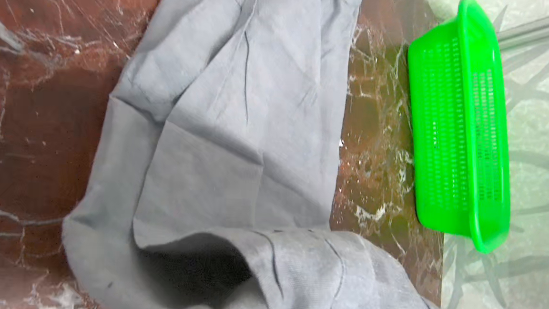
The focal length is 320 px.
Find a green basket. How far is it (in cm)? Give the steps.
Pixel: (455, 60)
Opposite edges: (453, 20), (465, 235)
Size in the image = √((465 − 453)² + (235 − 20)²) = 215 px
Real size ≈ 30.7 cm
Distance = focal length × real size ÷ size in the image = 320 × 30.7 ÷ 215 = 45.7 cm
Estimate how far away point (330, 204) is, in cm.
34.6
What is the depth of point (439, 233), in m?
0.634
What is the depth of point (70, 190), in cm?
19.4
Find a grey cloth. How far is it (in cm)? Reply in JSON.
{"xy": [210, 80], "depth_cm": 24.0}
